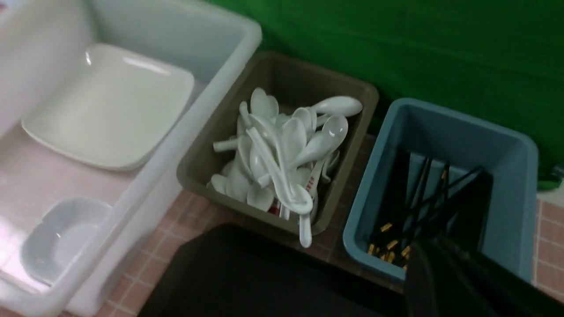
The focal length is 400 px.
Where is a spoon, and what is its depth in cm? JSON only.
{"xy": [339, 105], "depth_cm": 64.6}
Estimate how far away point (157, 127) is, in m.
0.672
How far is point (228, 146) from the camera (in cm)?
60.9
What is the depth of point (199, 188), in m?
0.538
